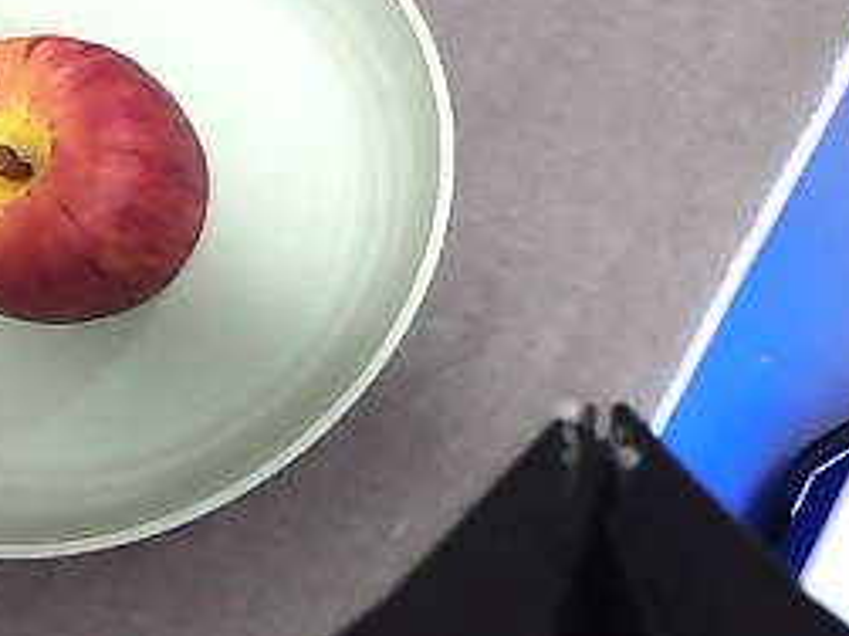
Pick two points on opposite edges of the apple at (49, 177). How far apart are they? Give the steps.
Real span: about 7.1 cm
Opposite edges: (49, 38), (49, 323)
Span in the image = 323 - 38 = 285 px
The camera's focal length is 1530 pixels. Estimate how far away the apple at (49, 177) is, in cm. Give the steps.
Distance = focal length * real span / span in the image = 1530 * 7.1 / 285 = 38.1 cm
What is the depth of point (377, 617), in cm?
9.2
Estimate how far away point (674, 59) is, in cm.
44.5
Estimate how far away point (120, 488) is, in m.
0.383
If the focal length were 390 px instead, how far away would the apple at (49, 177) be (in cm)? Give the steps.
Distance = focal length * real span / span in the image = 390 * 7.1 / 285 = 9.7 cm
